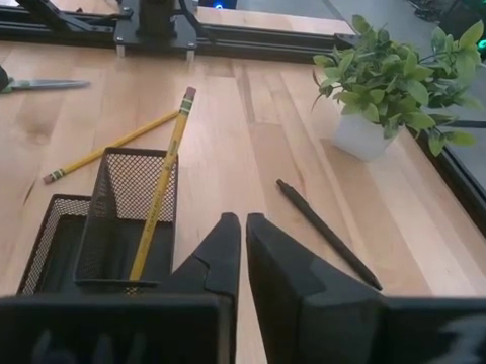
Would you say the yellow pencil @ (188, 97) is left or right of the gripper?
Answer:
left
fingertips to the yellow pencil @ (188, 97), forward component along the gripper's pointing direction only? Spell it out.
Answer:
fourteen centimetres
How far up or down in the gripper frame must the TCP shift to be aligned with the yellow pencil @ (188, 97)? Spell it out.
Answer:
up three centimetres
